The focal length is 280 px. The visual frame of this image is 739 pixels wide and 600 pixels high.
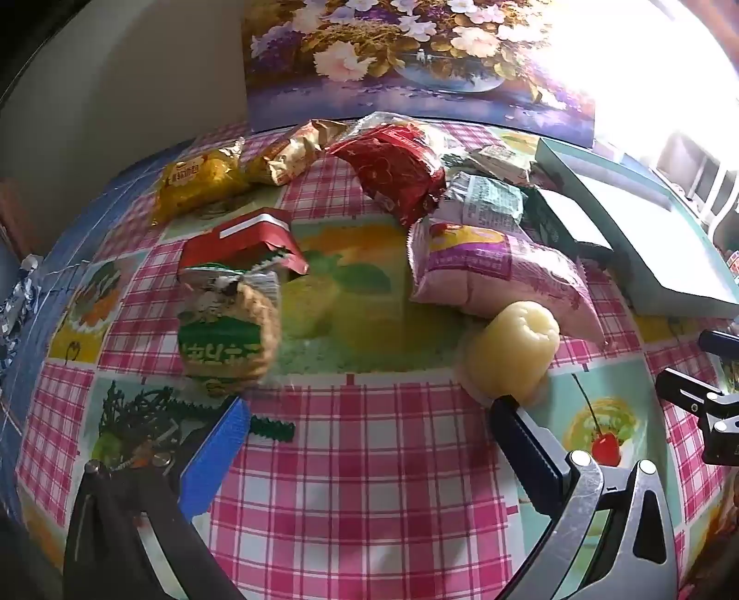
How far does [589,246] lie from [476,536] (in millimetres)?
170

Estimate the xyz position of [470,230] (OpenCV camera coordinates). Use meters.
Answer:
(0.049, -0.042, 0.127)

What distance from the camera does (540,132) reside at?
0.328 meters

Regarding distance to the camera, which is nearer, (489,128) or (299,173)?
(299,173)

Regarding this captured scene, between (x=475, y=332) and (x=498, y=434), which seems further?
(x=475, y=332)

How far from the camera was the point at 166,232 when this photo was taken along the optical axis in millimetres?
209

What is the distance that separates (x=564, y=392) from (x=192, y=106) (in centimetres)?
70.0

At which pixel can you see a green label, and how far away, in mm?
[226,332], 111 mm

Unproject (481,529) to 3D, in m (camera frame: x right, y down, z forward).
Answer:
(0.044, 0.082, 0.081)

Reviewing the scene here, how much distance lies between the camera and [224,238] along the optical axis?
149 mm

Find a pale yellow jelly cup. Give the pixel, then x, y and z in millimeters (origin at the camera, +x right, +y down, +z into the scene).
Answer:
[508, 351], at (52, 13, 96)

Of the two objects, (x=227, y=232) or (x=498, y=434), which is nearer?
(x=498, y=434)

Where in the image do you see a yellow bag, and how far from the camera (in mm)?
[199,185], 201 mm

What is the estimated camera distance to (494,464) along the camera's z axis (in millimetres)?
97

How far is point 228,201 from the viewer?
0.226 meters

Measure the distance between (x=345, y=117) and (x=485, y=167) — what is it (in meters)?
0.248

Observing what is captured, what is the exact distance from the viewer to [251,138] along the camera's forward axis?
0.333 metres

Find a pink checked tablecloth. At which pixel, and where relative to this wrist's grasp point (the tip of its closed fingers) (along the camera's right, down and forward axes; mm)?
(351, 462), offset (-6, 23, -28)

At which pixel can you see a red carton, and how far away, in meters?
[249, 239], 0.145 meters

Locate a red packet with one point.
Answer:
[392, 166]

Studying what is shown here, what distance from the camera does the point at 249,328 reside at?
11.2 cm

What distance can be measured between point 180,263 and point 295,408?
0.362 ft

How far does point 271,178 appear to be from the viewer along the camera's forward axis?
0.204 m
